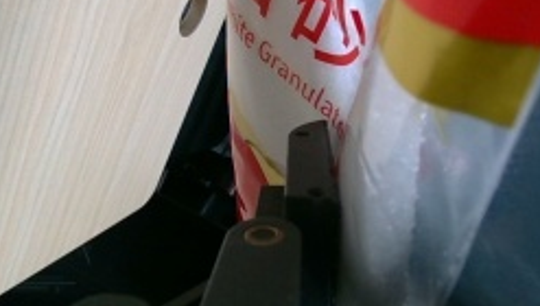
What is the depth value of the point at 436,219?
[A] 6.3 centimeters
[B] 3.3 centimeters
[A]
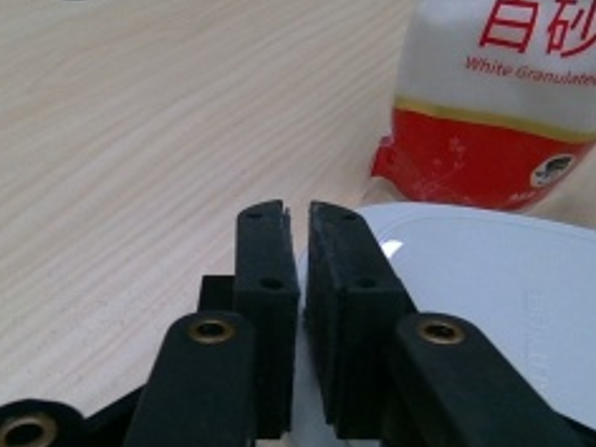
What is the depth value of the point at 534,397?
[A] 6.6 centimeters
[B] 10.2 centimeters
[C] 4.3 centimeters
[A]
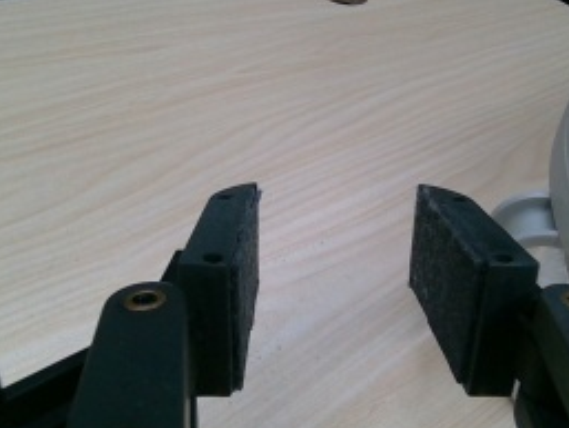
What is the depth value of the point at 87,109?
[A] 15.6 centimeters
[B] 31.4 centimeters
[B]
